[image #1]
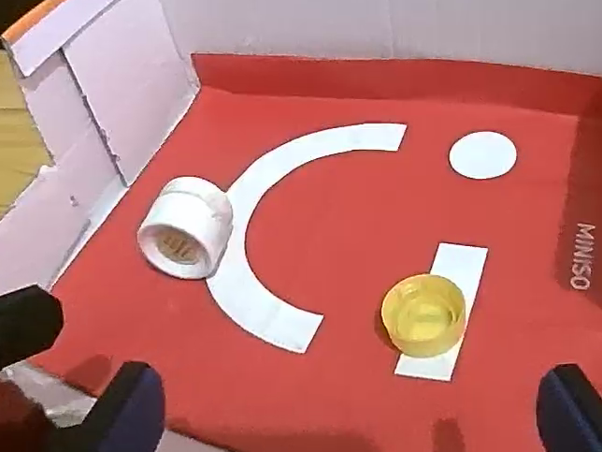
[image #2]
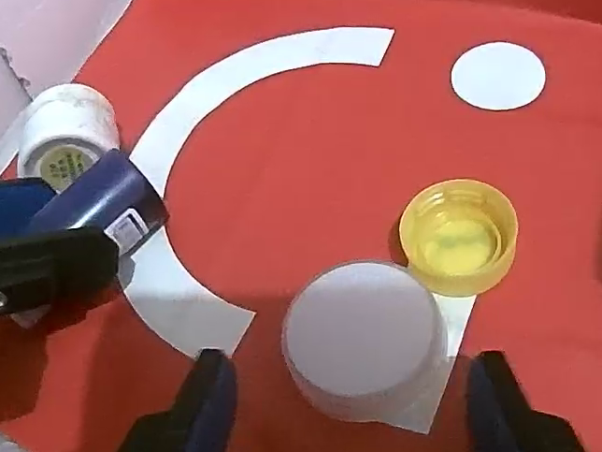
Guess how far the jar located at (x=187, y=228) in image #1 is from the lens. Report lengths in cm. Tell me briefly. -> Somewhere near 22.7 centimetres.
